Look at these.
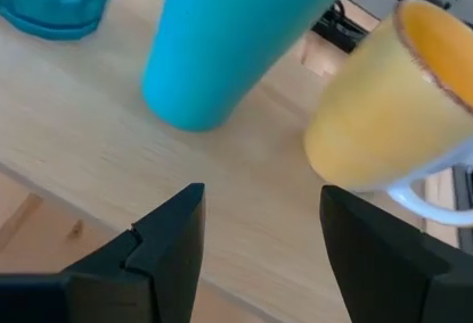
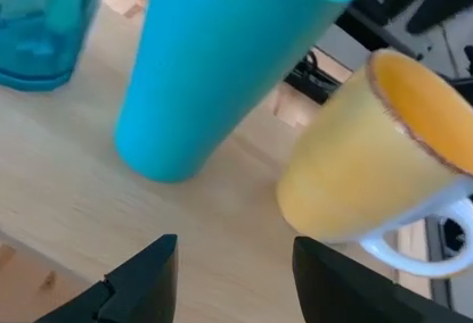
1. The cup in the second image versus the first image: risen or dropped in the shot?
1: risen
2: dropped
2
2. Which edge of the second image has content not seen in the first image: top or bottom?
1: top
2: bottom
1
